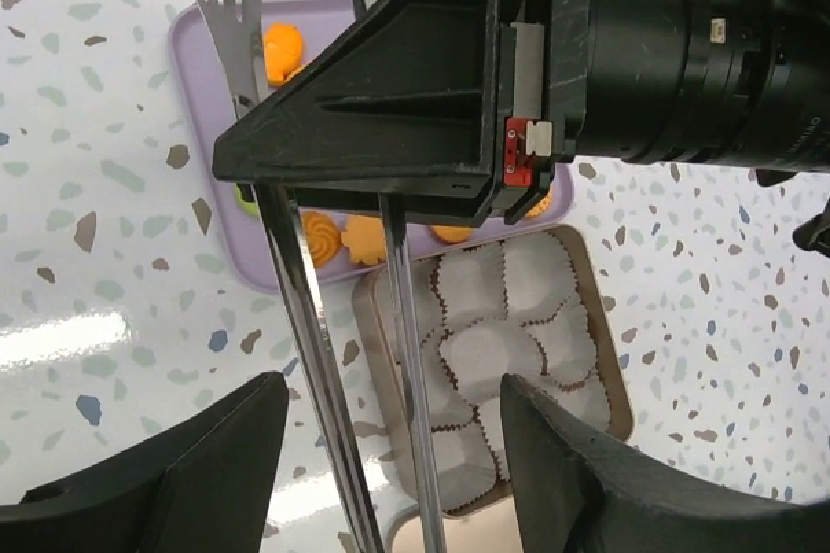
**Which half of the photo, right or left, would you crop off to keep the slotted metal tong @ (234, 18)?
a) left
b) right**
b

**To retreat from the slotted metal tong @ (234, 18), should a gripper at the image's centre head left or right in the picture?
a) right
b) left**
a

